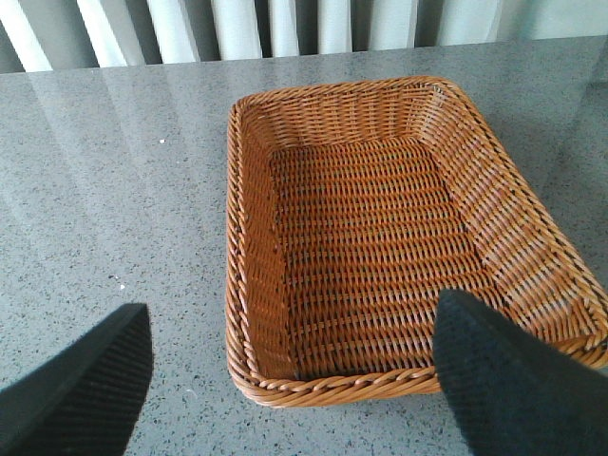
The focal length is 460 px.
- Depth of the surface at (28, 215) from the viewer? Answer in inches. Roughly is fine.
- 18 in.
- How far does the camera sit from the surface at (535, 332)? Answer in inches. Roughly is fine.
- 13 in.
- What's the range from the camera to the surface at (232, 124)? Answer in inches. Roughly is fine.
- 18 in.
- Which one's further back, the surface at (34, 256) or the surface at (496, 375)?
- The surface at (34, 256).
- Tell me the distance from the viewpoint to the surface at (161, 213). Answer in inches. Roughly is fine.
- 18 in.
- Guess how far the surface at (533, 322) is from the lens. Answer in inches. Roughly is fine.
- 13 in.
- Can you estimate how far the surface at (533, 322) is from the surface at (34, 256)? Answer in inches. Roughly is fine.
- 17 in.
